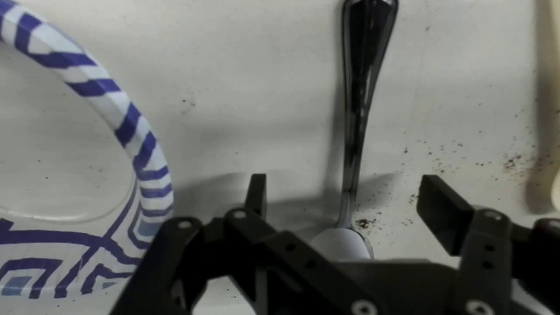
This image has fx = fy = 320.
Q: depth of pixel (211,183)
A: Roughly 174 mm.
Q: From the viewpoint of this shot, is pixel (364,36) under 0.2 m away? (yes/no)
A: Yes
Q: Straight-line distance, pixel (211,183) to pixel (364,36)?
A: They're about 105 mm apart.
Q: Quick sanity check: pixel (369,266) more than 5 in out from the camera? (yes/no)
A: No
